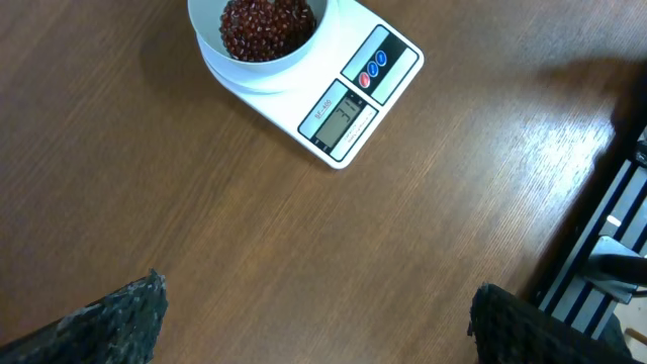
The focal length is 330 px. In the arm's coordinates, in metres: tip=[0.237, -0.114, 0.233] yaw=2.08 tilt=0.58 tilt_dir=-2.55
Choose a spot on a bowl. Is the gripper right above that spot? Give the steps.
Bowl: at (198, 14)
Going straight down, the gripper lands at: (334, 244)
Error right in the picture ≈ -0.120 m
Error up in the picture ≈ 0.201 m
Picture right, in the arm's axes = (cos(yaw), sin(yaw)) = (cos(2.08), sin(2.08)) = (-0.487, 0.873)
Picture up, in the arm's axes = (-sin(yaw), cos(yaw)) = (-0.873, -0.487)
Move = error right * picture right + error up * picture up = -0.120 * (-0.487, 0.873) + 0.201 * (-0.873, -0.487) = (-0.117, -0.203) m
New position = tip + move = (0.237, -0.114) + (-0.117, -0.203) = (0.120, -0.317) m
Distance to move = sqrt((-0.117)^2 + (-0.203)^2) = 0.234 m
Lined up (within 0.02 m)? 0.234 >= 0.02, so no
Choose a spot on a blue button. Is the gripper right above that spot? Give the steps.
Blue button: at (380, 56)
Going straight down, the gripper lands at: (334, 244)
Error right in the picture ≈ 0.046 m
Error up in the picture ≈ 0.193 m
Picture right, in the arm's axes = (cos(yaw), sin(yaw)) = (cos(2.08), sin(2.08)) = (-0.487, 0.873)
Picture up, in the arm's axes = (-sin(yaw), cos(yaw)) = (-0.873, -0.487)
Move = error right * picture right + error up * picture up = 0.046 * (-0.487, 0.873) + 0.193 * (-0.873, -0.487) = (-0.191, -0.054) m
New position = tip + move = (0.237, -0.114) + (-0.191, -0.054) = (0.046, -0.168) m
Distance to move = sqrt((-0.191)^2 + (-0.054)^2) = 0.198 m
Lined up (within 0.02 m)? 0.198 >= 0.02, so no
